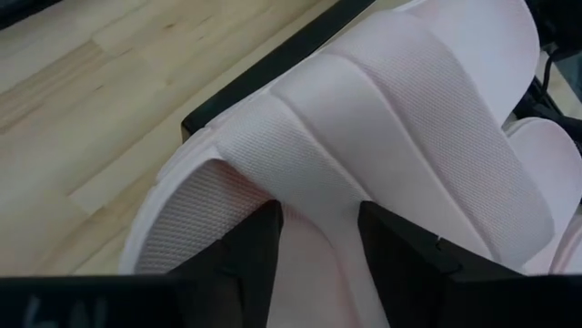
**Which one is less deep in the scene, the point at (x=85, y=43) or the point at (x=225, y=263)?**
point at (x=225, y=263)

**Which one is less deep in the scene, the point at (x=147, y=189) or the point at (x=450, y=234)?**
point at (x=450, y=234)

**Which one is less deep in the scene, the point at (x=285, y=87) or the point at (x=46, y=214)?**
point at (x=285, y=87)

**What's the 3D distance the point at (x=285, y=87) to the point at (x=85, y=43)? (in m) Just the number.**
0.218

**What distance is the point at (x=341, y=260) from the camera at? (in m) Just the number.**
0.118

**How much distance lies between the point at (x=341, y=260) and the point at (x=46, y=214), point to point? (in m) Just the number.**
0.223

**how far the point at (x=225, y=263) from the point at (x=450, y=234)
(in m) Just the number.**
0.097

